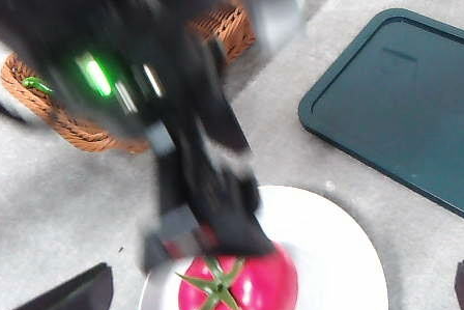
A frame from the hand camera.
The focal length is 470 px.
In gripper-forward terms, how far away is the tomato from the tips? Approximately 0.142 metres.
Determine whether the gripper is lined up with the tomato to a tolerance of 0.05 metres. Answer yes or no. No.
